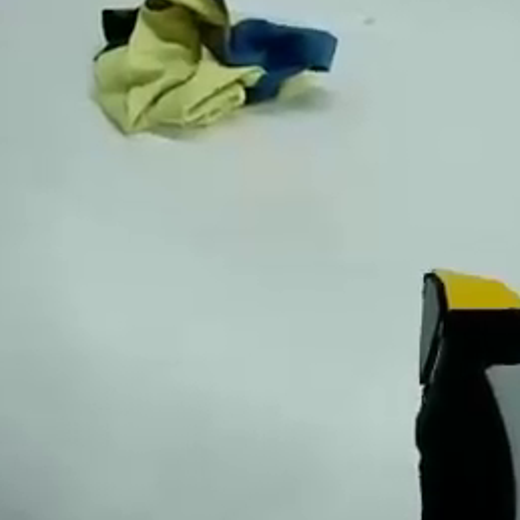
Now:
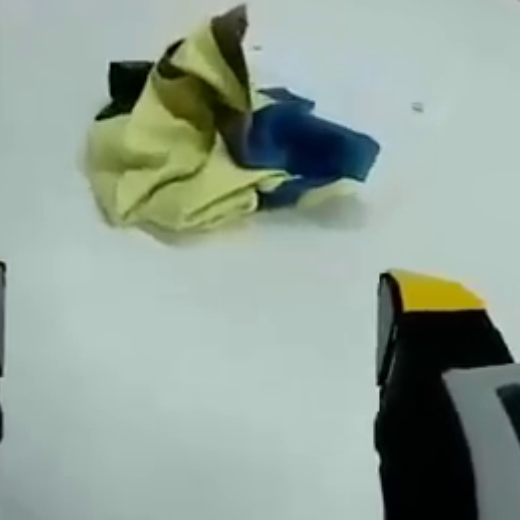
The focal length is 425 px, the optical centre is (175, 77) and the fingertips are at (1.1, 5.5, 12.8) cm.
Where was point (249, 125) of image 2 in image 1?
[229, 36]
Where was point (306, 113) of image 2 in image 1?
[272, 25]
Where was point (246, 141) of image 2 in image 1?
[227, 47]
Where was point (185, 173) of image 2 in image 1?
[181, 81]
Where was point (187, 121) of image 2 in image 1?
[177, 43]
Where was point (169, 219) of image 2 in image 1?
[174, 117]
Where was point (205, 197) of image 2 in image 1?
[201, 94]
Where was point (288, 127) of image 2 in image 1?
[260, 34]
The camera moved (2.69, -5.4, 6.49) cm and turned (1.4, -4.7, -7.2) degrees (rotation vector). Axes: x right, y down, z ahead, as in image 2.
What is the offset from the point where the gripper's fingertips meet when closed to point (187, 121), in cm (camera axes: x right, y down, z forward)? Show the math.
Match in image 1: (177, 43)
Lens distortion: small
Corrected for the turn = (177, 43) rotated by (-1.4, 4.7, 7.2) degrees = (215, 56)
Disparity in y = 56 - 121 = -65 px
Pixels from centre = 56 - 77 = -21 px
Depth = (focal length × move down - pixels from centre × move ahead) / disparity = (425 × (-5.4) - (-21) × 6.49) / (-65) = (-2295 - (-136.29)) / (-65) = -2158.71 / (-65) = 33.2 cm
Right of the camera = (x - centre x) × depth / focal length = (187 - 175) × 33.2 / 425 = 0.9 cm
Down from the camera = (y - centre y) × depth / focal length = (121 - 77) × 33.2 / 425 = 3.4 cm
Offset = (right, down, depth) - fingertips = (0.9, 3.4, 33.2) - (1.1, 5.5, 12.8) = (-0.2, -2.1, 20.4) cm
Would closing now pinch that exact spot? no
